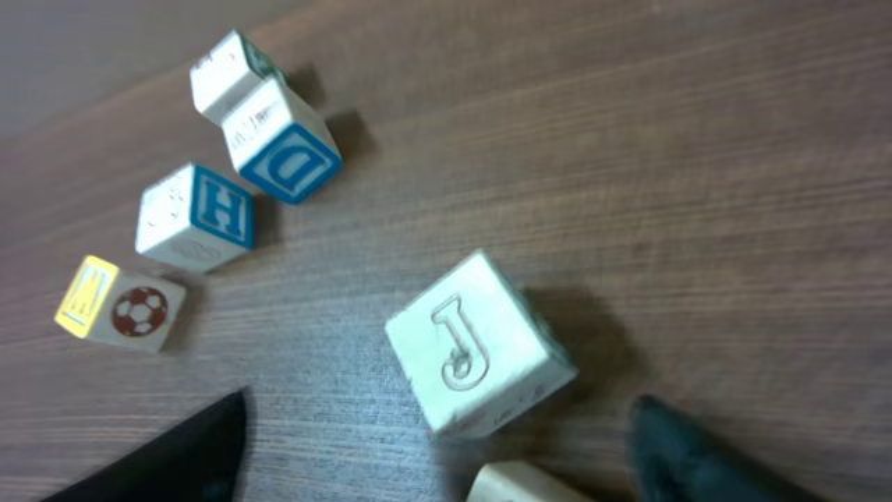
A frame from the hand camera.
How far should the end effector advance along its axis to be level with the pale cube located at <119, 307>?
8.0 centimeters.
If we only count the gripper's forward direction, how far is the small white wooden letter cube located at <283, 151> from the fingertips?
9.4 centimeters.
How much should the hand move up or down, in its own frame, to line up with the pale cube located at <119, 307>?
Down 2.3 centimeters.
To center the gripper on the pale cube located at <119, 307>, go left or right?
Left.
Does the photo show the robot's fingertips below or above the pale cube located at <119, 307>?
Below.
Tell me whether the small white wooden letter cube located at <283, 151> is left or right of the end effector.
Left.
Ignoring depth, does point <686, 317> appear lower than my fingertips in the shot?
No.
